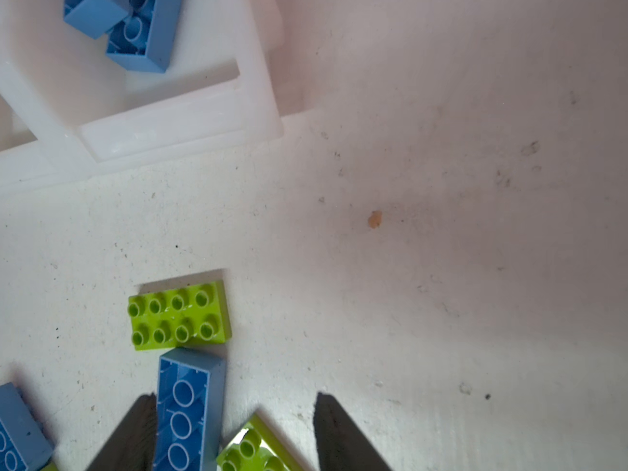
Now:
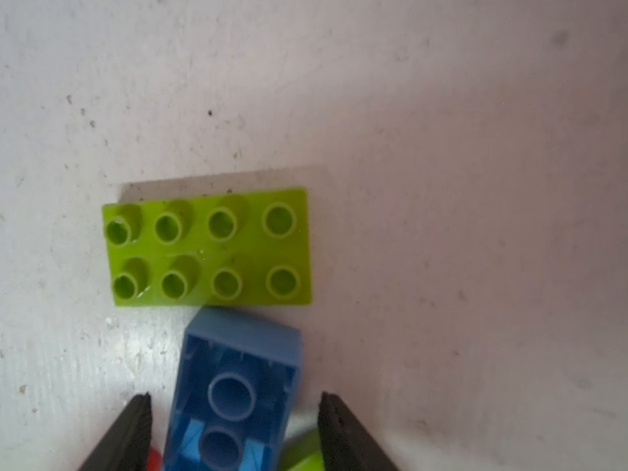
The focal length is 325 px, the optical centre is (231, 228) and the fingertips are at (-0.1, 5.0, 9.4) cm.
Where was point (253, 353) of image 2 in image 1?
[190, 367]
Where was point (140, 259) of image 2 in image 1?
[144, 323]
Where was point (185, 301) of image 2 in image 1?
[165, 344]
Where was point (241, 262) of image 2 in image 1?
[187, 321]
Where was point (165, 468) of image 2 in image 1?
[157, 440]
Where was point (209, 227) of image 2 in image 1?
[172, 304]
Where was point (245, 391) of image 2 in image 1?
[189, 389]
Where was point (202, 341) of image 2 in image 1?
[167, 362]
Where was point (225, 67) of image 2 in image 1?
[181, 224]
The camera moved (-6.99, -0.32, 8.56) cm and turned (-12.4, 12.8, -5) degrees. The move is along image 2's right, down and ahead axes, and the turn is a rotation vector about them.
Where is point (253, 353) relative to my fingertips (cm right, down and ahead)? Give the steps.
Match in image 1: (190, 367)
Lens distortion: small
With the camera's turn undone = (190, 367) rotated by (12.4, -12.8, 5) degrees = (109, 288)
Shift in x = 109 − 253 = -144 px
Pixels from centre = 109 − 231 = -122 px
Depth = (focal length × move right − pixels from centre × move ahead) ÷ shift = (325 × (-6.99) − (-122) × 8.56) ÷ (-144) = (-2271.75 − (-1044.32)) ÷ (-144) = -1227.43 ÷ (-144) = 8.5 cm
Right of the camera ≈ 0.6 cm
Down from the camera ≈ 3.1 cm
Offset = (right, down, depth) − fingertips = (0.6, 3.1, 8.5) − (-0.1, 5.0, 9.4) = (0.7, -1.9, -0.9) cm
Between the fingers? no
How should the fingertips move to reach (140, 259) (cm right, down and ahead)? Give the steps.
Match in image 1: (144, 323)
Lens distortion: small
With the camera's turn undone = (144, 323) rotated by (12.4, -12.8, 5) degrees = (59, 244)
Shift in x = 59 − 140 = -81 px
Pixels from centre = 59 − 231 = -172 px
Depth = (focal length × move right − pixels from centre × move ahead) ÷ shift = (325 × (-6.99) − (-172) × 8.56) ÷ (-81) = (-2271.75 − (-1472.32)) ÷ (-81) = -799.43 ÷ (-81) = 9.9 cm
Right of the camera = (x − centre x) × depth ÷ focal length = (140 − 231) × 9.9 ÷ 325 = -2.8 cm
Down from the camera = (y − centre y) × depth ÷ focal length = (259 − 228) × 9.9 ÷ 325 = 0.9 cm
Offset = (right, down, depth) − fingertips = (-2.8, 0.9, 9.9) − (-0.1, 5.0, 9.4) = (-2.7, -4.1, 0.5) cm
Between the fingers? no
